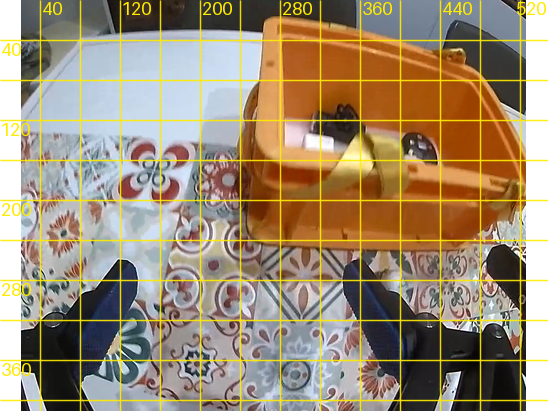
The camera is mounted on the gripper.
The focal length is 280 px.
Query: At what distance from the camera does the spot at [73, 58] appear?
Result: Somewhere near 16.1 in.
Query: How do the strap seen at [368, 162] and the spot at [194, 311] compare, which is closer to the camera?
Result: The closer one is the strap seen at [368, 162].
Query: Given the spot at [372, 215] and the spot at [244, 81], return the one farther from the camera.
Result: The spot at [244, 81] is the more distant one.
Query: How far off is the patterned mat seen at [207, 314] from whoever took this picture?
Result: It's about 9.7 in away.
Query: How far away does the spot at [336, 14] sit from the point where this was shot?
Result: Approximately 19.4 in.
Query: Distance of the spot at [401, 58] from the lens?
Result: It's about 10.4 in away.
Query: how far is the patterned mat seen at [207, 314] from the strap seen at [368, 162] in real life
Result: Around 7.7 in, point to point.
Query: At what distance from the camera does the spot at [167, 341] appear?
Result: Its depth is about 9.0 in.
